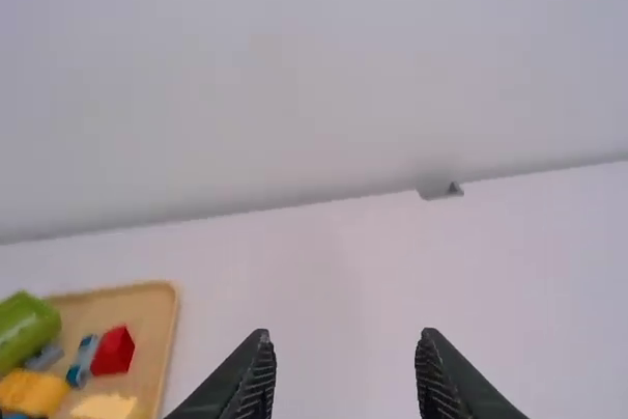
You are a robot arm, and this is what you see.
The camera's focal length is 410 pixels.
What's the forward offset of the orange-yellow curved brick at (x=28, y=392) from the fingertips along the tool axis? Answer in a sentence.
The forward distance from the fingertips along the gripper's axis to the orange-yellow curved brick at (x=28, y=392) is 16.7cm.
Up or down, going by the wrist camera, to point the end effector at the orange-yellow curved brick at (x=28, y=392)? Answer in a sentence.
To aim directly at the orange-yellow curved brick at (x=28, y=392), the end effector must shift, in its own camera frame, down.
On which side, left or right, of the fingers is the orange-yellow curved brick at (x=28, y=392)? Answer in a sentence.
The orange-yellow curved brick at (x=28, y=392) lies to the gripper's left.
